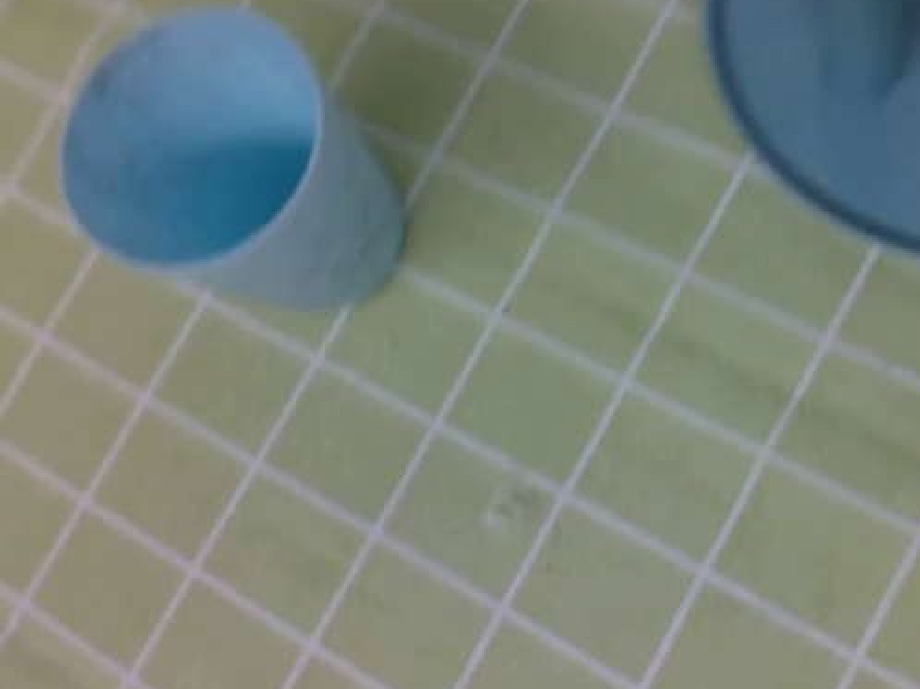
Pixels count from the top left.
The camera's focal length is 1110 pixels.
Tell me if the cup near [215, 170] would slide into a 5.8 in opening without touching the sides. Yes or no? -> yes
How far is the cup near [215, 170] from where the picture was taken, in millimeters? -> about 356 mm
